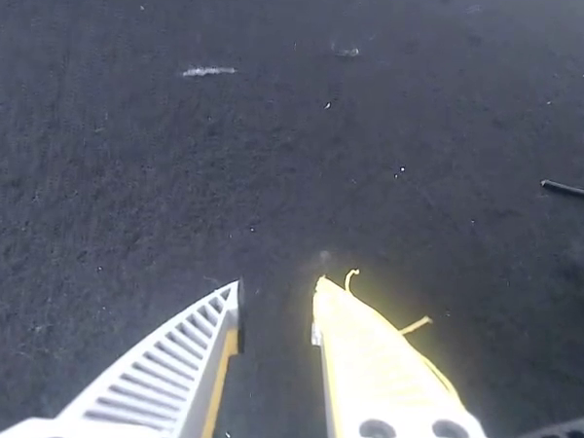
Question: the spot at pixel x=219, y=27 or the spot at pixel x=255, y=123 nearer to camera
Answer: The spot at pixel x=255, y=123.

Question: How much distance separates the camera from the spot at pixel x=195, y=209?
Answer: 22.2 cm.

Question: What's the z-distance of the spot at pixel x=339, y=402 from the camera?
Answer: 7.5 cm.

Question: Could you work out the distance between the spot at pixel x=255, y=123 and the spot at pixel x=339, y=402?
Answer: 20.2 cm.

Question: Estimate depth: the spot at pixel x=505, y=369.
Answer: 19.6 cm.

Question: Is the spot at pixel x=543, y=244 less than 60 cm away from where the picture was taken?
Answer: Yes.

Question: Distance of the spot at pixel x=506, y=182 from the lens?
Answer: 24.8 cm.

